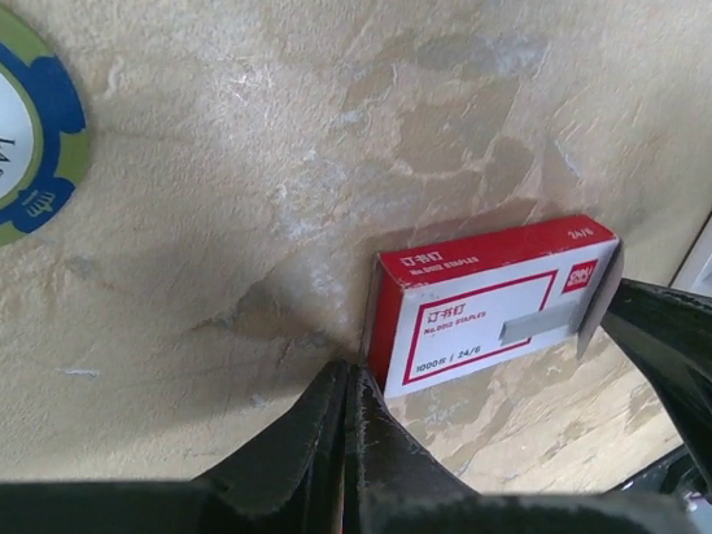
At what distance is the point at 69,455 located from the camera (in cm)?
12.4

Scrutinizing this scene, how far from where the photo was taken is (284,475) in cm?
7.6

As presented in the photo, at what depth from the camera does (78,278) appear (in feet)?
0.330

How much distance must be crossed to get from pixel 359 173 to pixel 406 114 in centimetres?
1.5

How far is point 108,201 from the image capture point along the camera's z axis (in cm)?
9.5

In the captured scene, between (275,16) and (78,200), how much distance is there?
44mm

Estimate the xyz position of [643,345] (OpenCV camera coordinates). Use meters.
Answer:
(0.079, 0.021, 0.148)

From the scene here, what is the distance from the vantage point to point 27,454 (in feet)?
0.387

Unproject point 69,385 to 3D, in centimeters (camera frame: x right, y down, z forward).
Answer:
(-5.8, 2.4, 11.3)

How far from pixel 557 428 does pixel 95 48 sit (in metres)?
0.234

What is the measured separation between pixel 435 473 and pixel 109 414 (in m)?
0.078

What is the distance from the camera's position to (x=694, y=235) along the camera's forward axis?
0.651 ft

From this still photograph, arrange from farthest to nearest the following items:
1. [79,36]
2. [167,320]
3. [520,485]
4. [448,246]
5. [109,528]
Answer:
[520,485], [448,246], [167,320], [79,36], [109,528]

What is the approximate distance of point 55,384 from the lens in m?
0.111

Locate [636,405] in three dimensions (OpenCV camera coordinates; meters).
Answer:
(0.145, 0.071, 0.278)

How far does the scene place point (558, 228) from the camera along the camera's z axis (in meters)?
0.148

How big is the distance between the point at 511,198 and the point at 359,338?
5.3 centimetres

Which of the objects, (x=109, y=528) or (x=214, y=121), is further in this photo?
(x=214, y=121)

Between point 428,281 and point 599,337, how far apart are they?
119 millimetres

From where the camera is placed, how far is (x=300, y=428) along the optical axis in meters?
0.097

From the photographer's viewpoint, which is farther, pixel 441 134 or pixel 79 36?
pixel 441 134

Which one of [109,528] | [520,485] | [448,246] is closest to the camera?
[109,528]

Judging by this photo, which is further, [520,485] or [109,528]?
[520,485]
